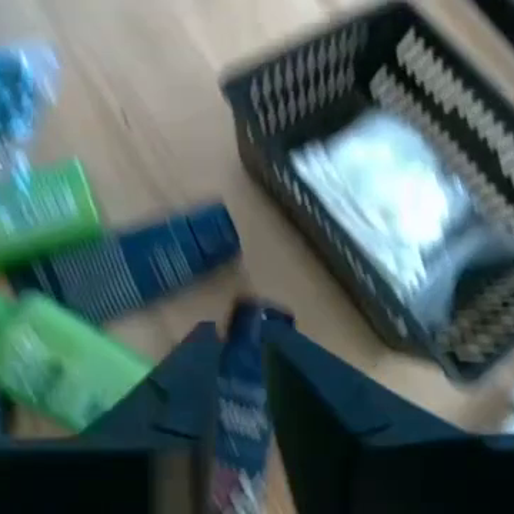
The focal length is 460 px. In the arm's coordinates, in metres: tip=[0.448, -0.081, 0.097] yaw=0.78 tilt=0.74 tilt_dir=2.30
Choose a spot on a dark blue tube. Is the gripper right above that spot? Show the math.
Dark blue tube: at (239, 386)
Spot straight below the gripper: (214, 382)
Offset right in the picture: about 0.008 m
Offset up in the picture: about -0.003 m
Picture right, in the arm's axes = (cos(yaw), sin(yaw)) = (cos(0.78), sin(0.78)) = (0.711, 0.703)
Picture up, in the arm's axes = (-sin(yaw), cos(yaw)) = (-0.703, 0.711)
Move = offset right * picture right + offset up * picture up = 0.008 * (0.711, 0.703) + (-0.003) * (-0.703, 0.711) = (0.008, 0.003) m
New position = tip + move = (0.448, -0.081) + (0.008, 0.003) = (0.456, -0.078) m
Distance to move = sqrt(0.008^2 + 0.003^2) = 0.009 m
Lined up (within 0.02 m)? 0.009 < 0.02, so yes
